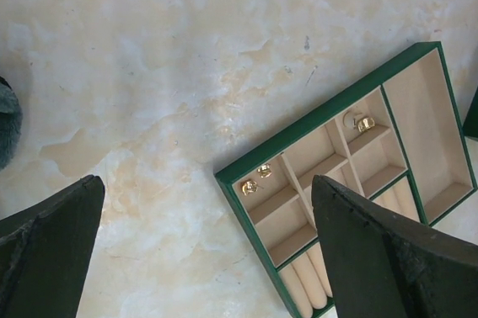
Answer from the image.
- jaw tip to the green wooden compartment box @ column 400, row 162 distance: 23.3 centimetres
